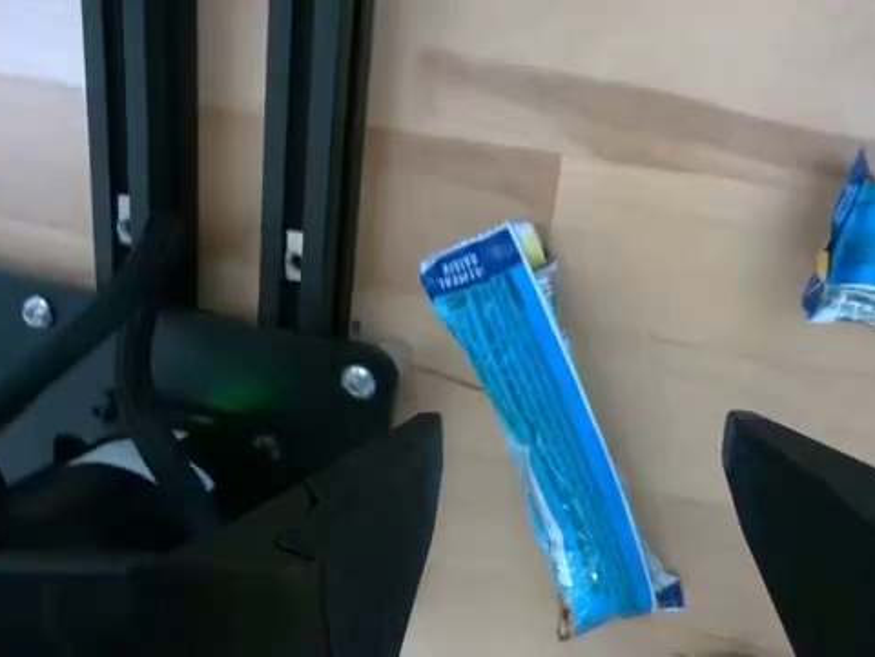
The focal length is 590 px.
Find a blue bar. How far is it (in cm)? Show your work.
Position in the image: (549, 438)
Edge pixels: (474, 239), (624, 617)
Apparent span = sqrt((624 - 474)^2 + (617 - 239)^2) = 407 px
Actual span: about 11.5 cm
Depth = focal length * actual span / apparent span = 590 * 11.5 / 407 = 16.7 cm
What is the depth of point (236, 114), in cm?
17.0
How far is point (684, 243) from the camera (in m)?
0.160
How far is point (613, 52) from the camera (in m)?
0.151
